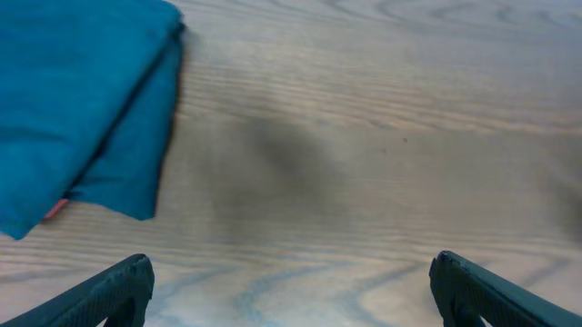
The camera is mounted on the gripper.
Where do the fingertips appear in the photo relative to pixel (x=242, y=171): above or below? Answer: The fingertips appear below pixel (x=242, y=171) in the photo.
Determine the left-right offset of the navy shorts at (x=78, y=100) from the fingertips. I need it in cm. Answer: Best guess: 19.5 cm to the left.
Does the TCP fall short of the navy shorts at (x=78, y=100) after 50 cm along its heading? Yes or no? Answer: no
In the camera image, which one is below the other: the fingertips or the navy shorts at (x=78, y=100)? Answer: In the camera image, the fingertips are below the navy shorts at (x=78, y=100).
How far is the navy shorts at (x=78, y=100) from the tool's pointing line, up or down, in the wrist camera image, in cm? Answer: 0.7 cm up.
